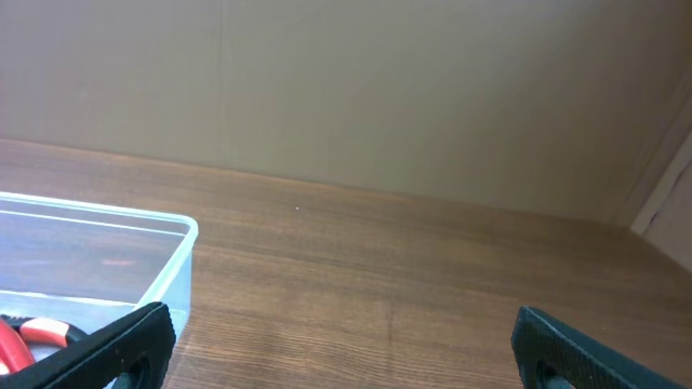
Q: How much up-down offset separates the pliers located at (23, 330) from the TCP's approach line in the tool frame?
a) 13.7 cm down
b) 13.7 cm up
A: a
Q: Determine the left-right offset of the pliers located at (23, 330) from the fingertips.
a) 24.8 cm right
b) 24.8 cm left
A: b
Q: If the gripper moves 30 cm in the direction it points, is it still short of the pliers located at (23, 330), or not?
a) Yes
b) No
A: b
